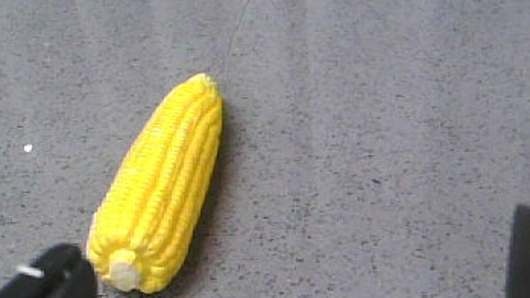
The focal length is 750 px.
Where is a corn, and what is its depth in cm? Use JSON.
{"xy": [141, 225], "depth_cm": 36.0}
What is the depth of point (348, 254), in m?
0.400
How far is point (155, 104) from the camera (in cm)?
53.5
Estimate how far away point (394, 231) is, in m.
0.412
